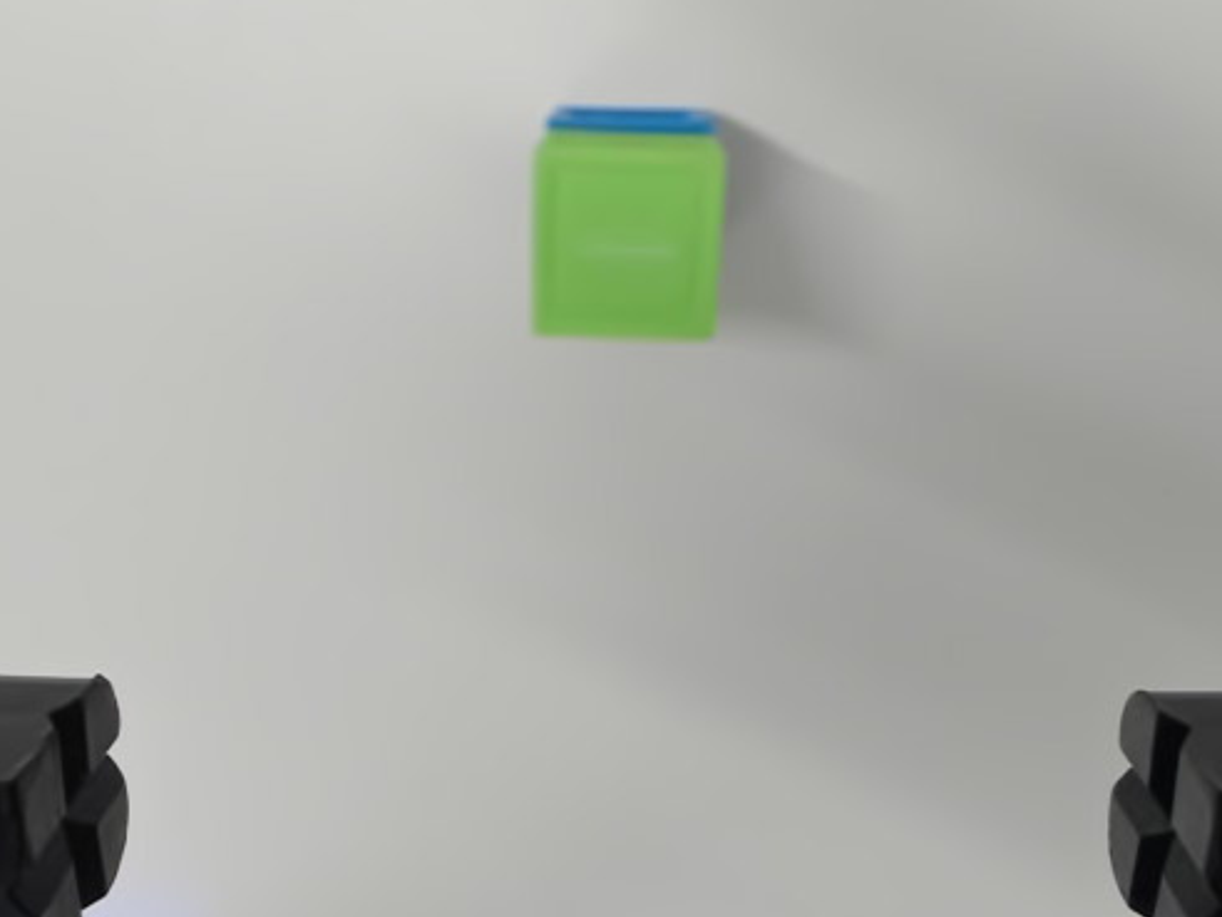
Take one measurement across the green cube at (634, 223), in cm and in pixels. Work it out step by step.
Real size ≈ 5.2 cm
Edge pixels: (537, 223), (721, 223)
Size in pixels = 721 - 537 = 184 px
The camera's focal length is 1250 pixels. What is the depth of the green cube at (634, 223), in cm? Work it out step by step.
Distance = focal length * real size / size in pixels = 1250 * 5.2 / 184 = 35.3 cm
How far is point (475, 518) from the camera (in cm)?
49.8
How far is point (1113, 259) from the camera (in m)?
0.469
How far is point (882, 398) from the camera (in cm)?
48.5
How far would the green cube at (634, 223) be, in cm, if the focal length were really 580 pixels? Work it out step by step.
Distance = focal length * real size / size in pixels = 580 * 5.2 / 184 = 16.4 cm
